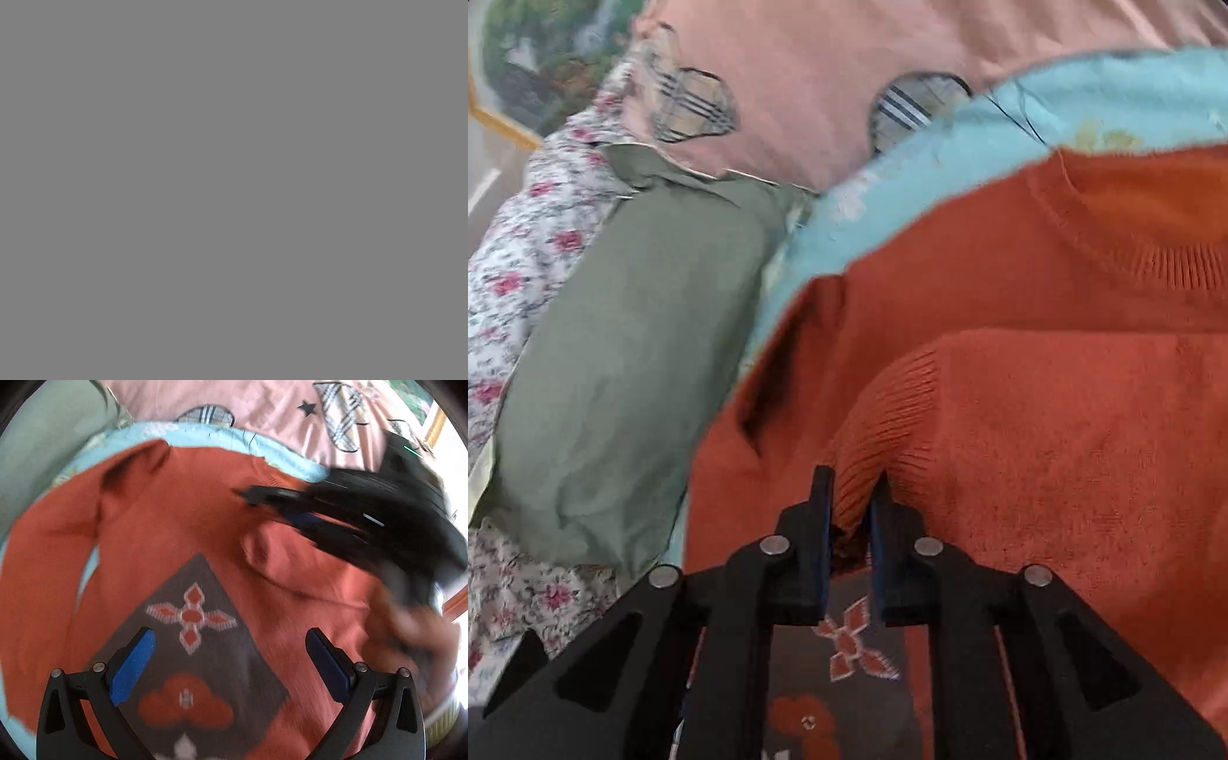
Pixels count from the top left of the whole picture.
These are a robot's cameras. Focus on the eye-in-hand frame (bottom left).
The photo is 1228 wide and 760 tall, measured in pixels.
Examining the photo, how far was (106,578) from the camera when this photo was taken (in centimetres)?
13.4

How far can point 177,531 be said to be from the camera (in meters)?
0.184

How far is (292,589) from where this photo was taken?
18.8cm

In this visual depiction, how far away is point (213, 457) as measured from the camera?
262 mm

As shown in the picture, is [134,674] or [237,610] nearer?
[134,674]

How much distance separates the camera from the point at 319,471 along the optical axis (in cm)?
36.6

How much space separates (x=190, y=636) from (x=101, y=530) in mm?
138

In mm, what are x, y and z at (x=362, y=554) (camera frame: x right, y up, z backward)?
(77, 13, -84)

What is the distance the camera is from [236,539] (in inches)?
8.16

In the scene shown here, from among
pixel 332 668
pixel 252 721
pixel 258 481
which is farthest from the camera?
pixel 258 481

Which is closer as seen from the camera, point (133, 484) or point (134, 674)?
point (134, 674)

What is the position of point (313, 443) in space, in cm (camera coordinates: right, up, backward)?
(20.4, 32.6, -32.0)

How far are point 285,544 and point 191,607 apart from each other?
0.395 ft

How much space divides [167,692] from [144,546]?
134 millimetres

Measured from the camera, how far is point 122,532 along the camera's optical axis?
0.509ft

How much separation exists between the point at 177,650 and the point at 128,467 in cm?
22.0

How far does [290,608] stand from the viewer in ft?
0.602
